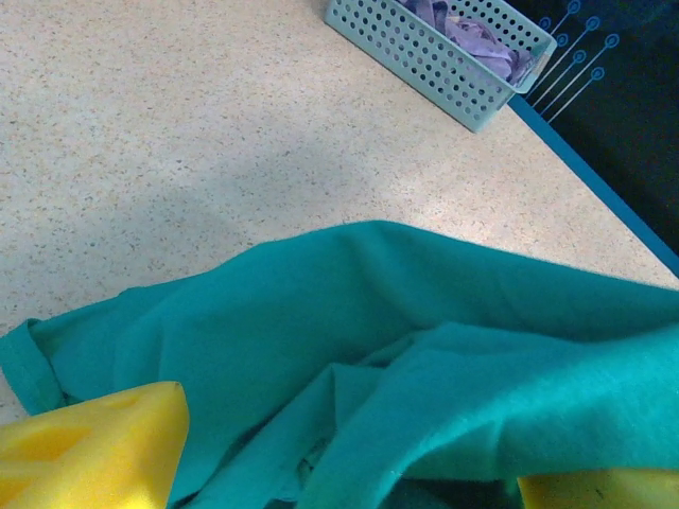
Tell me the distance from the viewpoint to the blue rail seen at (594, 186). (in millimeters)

614 mm

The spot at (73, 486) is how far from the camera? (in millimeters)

57 mm

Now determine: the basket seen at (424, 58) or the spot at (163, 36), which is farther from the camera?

The basket seen at (424, 58)

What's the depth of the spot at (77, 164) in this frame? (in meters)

0.34 m

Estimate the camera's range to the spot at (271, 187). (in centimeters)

40 cm

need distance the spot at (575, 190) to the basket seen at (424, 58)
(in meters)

0.28 m

